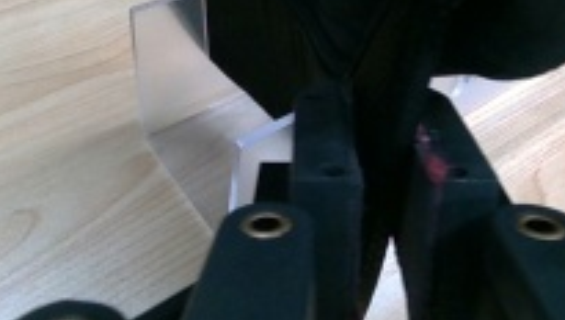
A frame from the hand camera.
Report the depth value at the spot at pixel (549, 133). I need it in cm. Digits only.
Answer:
27.8
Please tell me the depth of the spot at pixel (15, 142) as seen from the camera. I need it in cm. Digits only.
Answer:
23.9
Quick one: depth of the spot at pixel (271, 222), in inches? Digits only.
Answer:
2.9
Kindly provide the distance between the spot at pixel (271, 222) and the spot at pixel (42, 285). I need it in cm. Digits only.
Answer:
16.0
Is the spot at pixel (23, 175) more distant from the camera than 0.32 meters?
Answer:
no
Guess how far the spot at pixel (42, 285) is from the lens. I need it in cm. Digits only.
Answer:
20.8
